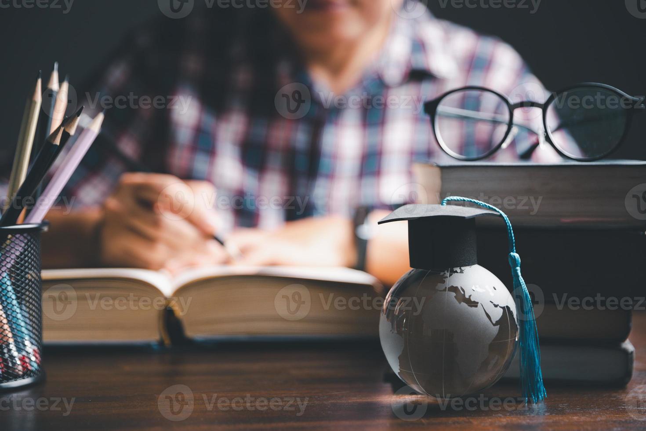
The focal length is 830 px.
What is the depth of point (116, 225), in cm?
67.3
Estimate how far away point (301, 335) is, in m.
0.542
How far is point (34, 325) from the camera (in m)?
0.467
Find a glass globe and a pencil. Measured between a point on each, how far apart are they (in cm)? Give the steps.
Glass globe: at (449, 330), depth ~ 40.9 cm
Pencil: at (46, 115), depth ~ 48.7 cm
Offset in the image plane ~ 25.3 cm
Depth offset = 48.7 - 40.9 = 7.8 cm
Distance = sqrt(offset in the image plane**2 + depth offset**2) = sqrt(25.3**2 + 7.8**2) = 26.5 cm
